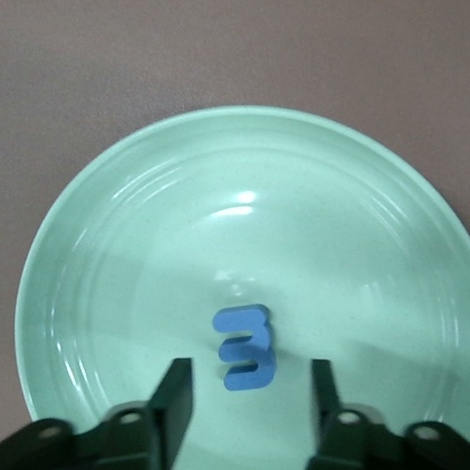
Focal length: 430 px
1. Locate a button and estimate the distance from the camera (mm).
I can't spot any button.
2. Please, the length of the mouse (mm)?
I can't find the mouse in this picture.
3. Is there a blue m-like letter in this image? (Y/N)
Y
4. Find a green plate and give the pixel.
(84,241)
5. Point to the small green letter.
No small green letter in view, so I can't say.
